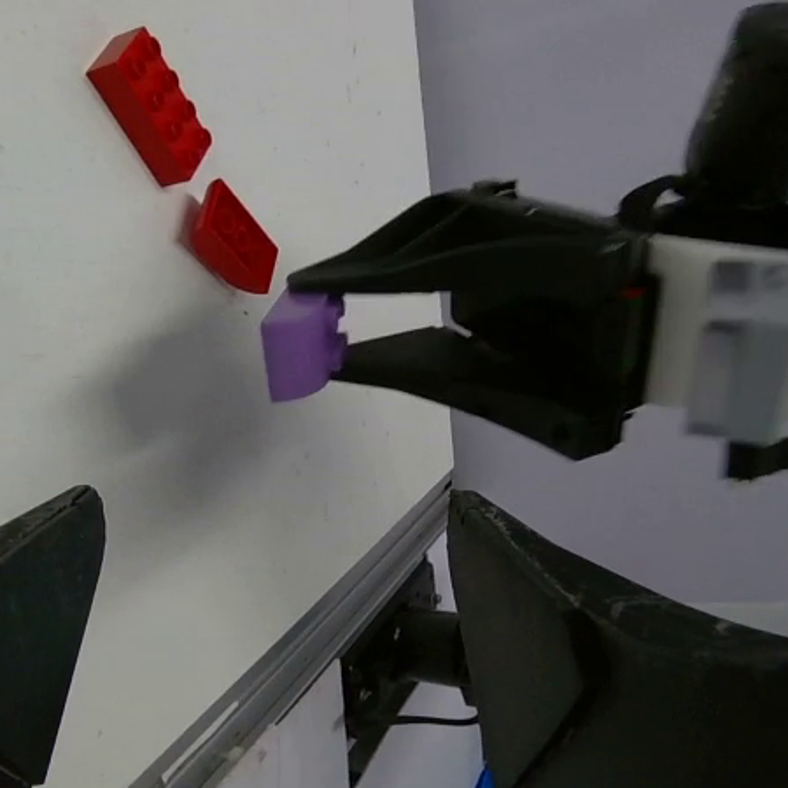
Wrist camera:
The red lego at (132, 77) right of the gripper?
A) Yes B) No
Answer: B
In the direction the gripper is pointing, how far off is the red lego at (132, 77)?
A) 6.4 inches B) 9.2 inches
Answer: B
